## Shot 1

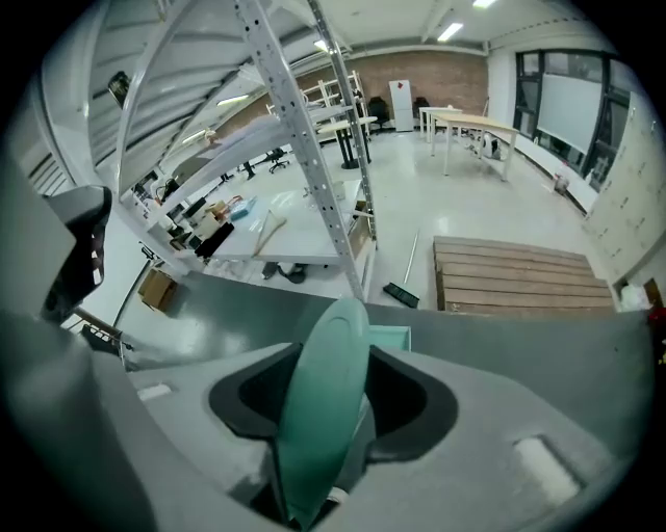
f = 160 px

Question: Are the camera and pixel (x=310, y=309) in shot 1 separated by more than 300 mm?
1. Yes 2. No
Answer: 1. Yes

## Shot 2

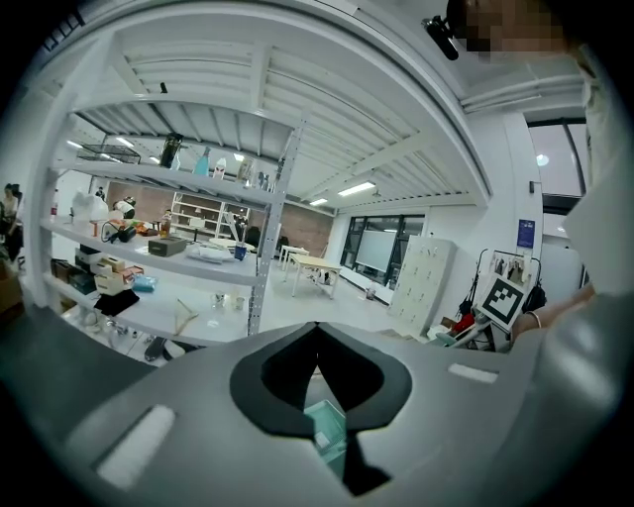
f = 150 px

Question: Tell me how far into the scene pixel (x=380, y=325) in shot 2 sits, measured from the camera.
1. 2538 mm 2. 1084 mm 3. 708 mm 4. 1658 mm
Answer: 1. 2538 mm

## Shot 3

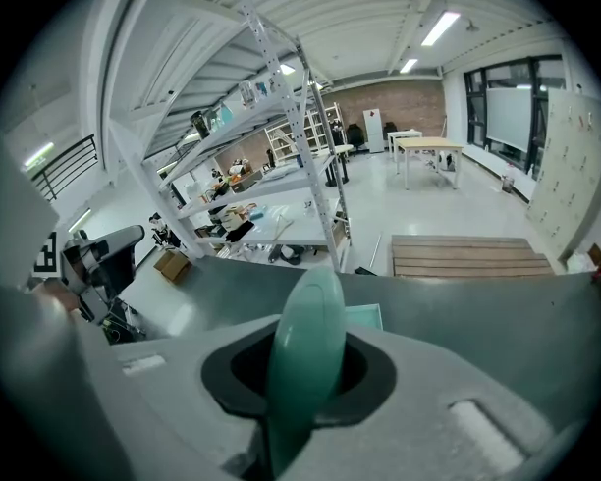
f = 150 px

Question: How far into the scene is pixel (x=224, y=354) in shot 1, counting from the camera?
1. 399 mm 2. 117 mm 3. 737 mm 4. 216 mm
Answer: 3. 737 mm

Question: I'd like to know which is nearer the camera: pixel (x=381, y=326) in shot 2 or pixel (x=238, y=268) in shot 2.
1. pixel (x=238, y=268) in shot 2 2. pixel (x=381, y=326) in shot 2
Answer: 1. pixel (x=238, y=268) in shot 2

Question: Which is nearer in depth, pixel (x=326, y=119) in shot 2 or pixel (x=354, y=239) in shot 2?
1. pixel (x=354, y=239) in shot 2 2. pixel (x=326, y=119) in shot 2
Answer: 2. pixel (x=326, y=119) in shot 2

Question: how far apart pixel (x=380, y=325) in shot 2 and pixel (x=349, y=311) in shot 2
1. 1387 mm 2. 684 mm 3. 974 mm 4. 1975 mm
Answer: 2. 684 mm

